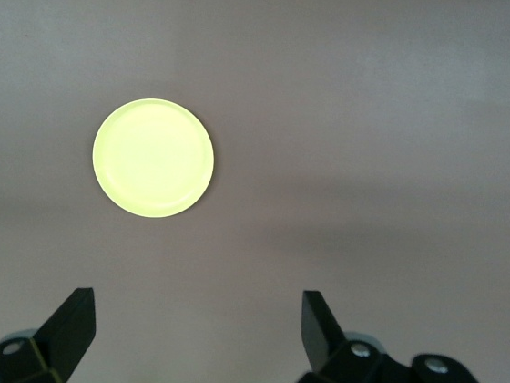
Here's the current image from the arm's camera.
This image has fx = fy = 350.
**Question:** Which way is the yellow plate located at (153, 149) from the fingertips, left or right, and how far? Report lengths in meters.
**Answer:** left by 0.098

**Question:** To aim at the yellow plate, must I shift up or down in what my camera sees?
**Answer:** up

**Question:** How far does the yellow plate lie from the point of view of this shot? Report lengths in meters. Digits only.
**Answer:** 0.552

